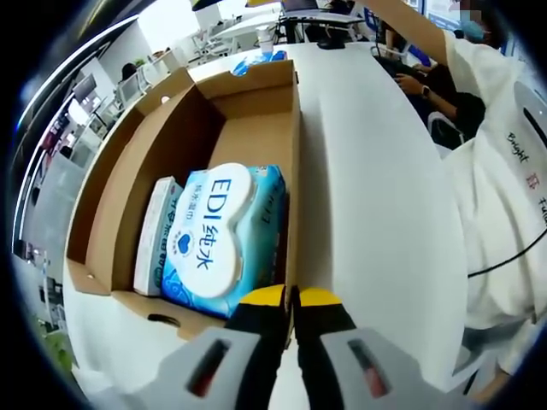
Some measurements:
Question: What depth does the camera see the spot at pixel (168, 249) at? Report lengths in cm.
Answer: It's 12.5 cm away.

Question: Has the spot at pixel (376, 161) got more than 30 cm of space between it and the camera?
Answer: nope

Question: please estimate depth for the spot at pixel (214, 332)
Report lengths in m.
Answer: The camera is 0.053 m from the spot at pixel (214, 332).

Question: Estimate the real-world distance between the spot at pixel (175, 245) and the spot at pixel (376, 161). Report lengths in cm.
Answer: My estimate is 23.8 cm.

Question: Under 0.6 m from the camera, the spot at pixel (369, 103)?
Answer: yep

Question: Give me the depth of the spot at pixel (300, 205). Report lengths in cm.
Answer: Looks like 19.5 cm.

